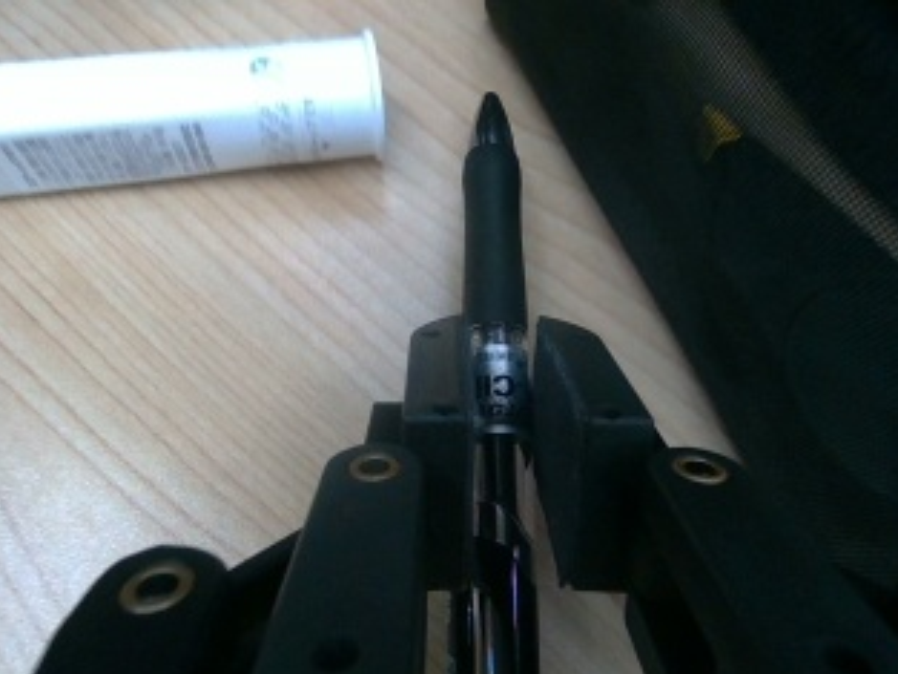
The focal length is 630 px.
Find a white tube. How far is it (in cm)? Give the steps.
Position in the image: (144, 113)
Edges: (138, 52), (149, 183)
Apparent span = √((149 − 138)² + (183 − 52)²) = 131 px
Real span ≈ 2.6 cm
Distance from the camera = focal length × real span ÷ apparent span = 630 × 2.6 ÷ 131 = 12.5 cm
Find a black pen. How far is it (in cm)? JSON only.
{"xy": [492, 216], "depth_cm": 11.3}
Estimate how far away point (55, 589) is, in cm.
10.2
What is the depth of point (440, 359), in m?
0.090
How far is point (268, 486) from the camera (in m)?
0.112
